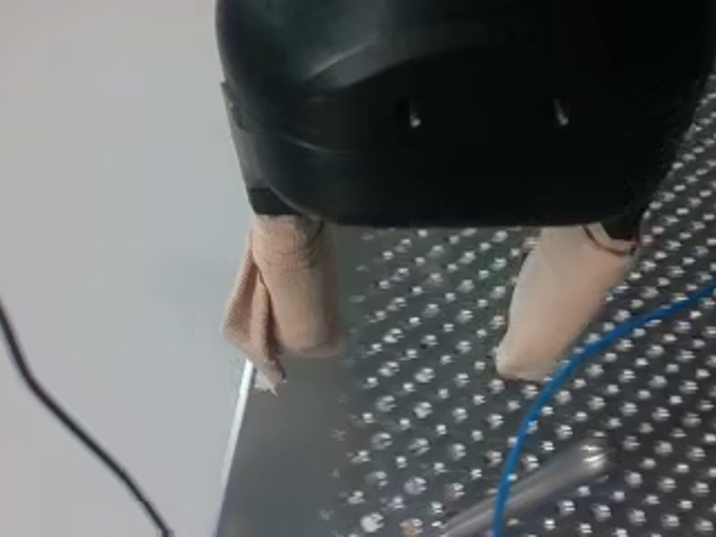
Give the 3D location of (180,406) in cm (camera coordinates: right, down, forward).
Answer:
(-8.8, 6.8, 34.1)

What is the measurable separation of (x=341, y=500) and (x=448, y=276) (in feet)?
0.475

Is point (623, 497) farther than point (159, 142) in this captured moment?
No

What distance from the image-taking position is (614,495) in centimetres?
35.6

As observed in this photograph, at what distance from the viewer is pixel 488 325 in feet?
1.285

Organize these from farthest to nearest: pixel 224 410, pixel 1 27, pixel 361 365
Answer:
1. pixel 1 27
2. pixel 361 365
3. pixel 224 410

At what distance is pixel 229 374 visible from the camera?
0.353 m

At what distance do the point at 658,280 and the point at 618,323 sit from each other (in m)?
0.048

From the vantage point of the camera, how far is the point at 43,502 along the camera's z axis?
1.014 feet

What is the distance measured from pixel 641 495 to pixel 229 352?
0.234m

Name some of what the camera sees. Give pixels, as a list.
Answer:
- metal corner post (533,493)

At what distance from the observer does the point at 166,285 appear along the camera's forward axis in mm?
371

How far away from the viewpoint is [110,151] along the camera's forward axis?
40.6 cm

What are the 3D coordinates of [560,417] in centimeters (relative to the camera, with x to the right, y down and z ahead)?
(11.3, 8.3, 37.2)

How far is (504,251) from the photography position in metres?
0.420

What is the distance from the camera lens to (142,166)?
15.91 inches

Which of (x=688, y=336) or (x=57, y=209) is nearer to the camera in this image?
(x=57, y=209)

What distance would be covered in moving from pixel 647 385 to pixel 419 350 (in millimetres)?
138
